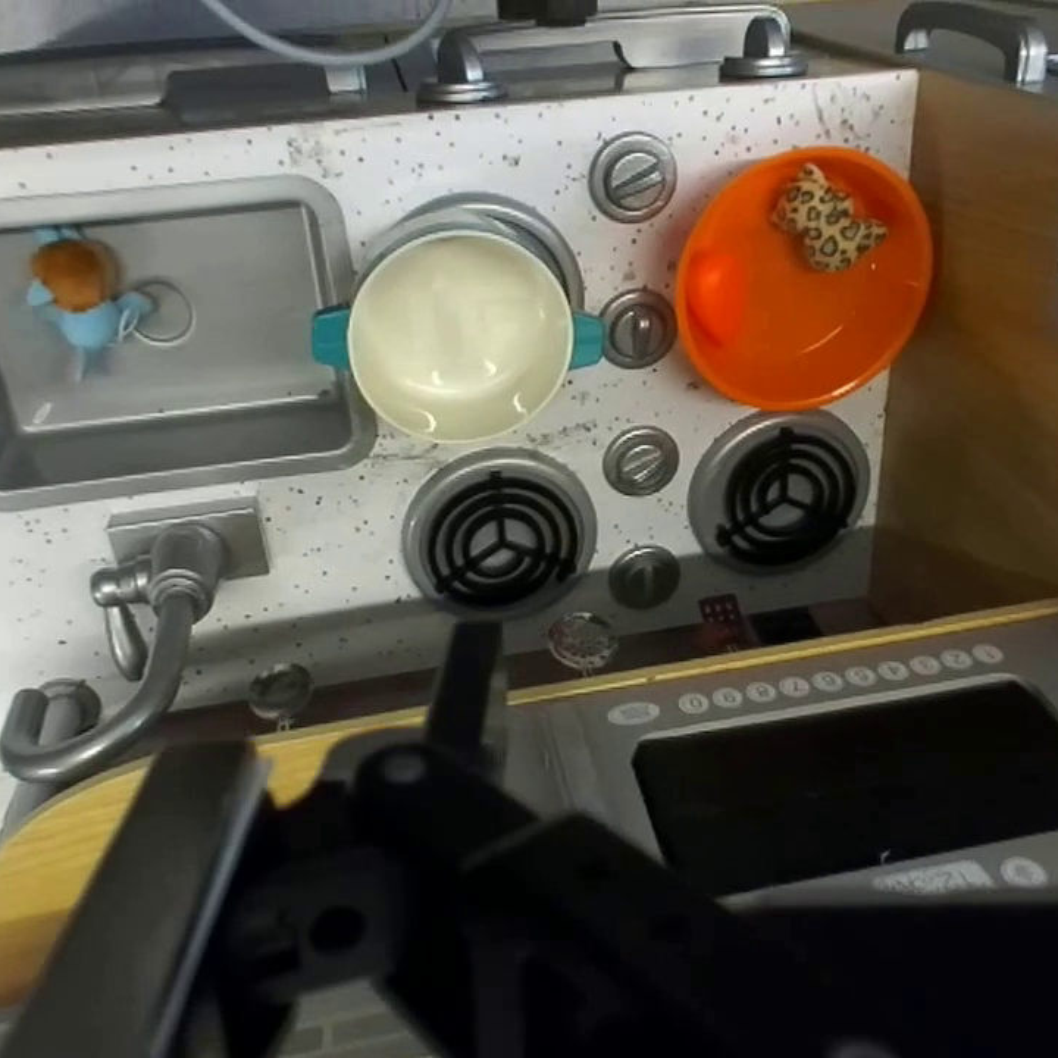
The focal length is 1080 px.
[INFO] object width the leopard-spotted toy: 4cm
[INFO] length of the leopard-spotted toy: 7cm
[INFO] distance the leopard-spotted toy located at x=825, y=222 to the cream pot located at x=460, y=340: 23cm
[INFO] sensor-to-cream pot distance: 65cm
